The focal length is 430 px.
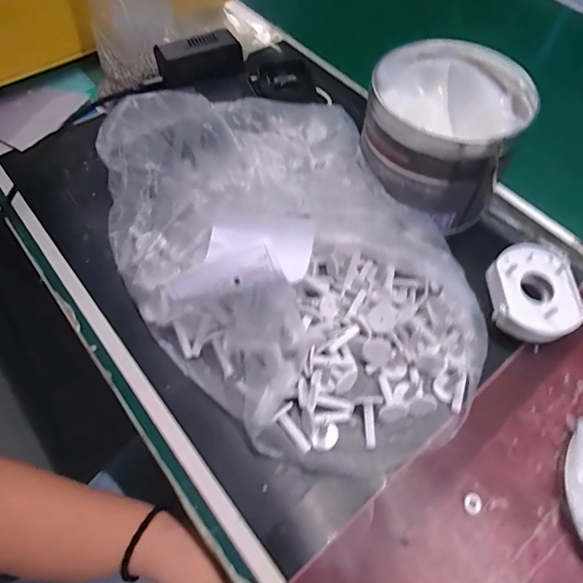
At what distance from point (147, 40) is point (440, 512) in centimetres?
49.3

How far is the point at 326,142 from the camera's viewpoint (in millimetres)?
396

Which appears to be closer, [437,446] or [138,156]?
[437,446]

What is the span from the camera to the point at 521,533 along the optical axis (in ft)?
0.853

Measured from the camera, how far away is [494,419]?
0.299m

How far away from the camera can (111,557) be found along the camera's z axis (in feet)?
1.015

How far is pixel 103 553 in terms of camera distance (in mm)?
308

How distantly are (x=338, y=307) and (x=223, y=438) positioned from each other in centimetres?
12.3

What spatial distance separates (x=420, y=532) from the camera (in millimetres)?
259

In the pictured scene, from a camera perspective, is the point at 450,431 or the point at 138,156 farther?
the point at 138,156

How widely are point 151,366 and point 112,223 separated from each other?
0.130 meters

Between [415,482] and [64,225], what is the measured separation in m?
0.353

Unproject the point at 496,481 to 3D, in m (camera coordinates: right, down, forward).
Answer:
(0.134, 0.124, 0.276)

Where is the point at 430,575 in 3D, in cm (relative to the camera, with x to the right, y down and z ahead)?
(8.1, 16.5, 24.7)

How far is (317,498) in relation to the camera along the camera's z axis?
0.269 m

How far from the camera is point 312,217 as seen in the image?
30.5cm

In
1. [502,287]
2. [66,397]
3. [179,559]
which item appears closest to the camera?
[179,559]

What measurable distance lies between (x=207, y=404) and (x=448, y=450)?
0.550ft

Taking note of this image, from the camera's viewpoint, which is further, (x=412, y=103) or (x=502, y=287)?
(x=412, y=103)

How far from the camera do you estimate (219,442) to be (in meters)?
0.292

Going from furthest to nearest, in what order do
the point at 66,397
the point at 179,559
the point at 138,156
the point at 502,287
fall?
the point at 66,397, the point at 138,156, the point at 502,287, the point at 179,559

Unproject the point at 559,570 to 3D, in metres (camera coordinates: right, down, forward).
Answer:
(0.159, 0.166, 0.250)

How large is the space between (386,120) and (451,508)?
278 millimetres
